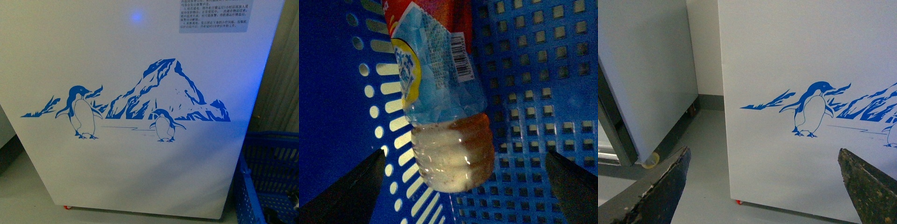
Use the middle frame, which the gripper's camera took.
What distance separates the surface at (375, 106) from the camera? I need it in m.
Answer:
0.130
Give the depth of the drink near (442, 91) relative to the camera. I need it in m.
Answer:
0.118
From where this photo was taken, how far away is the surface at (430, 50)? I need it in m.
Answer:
0.117
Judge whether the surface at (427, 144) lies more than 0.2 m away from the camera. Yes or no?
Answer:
no
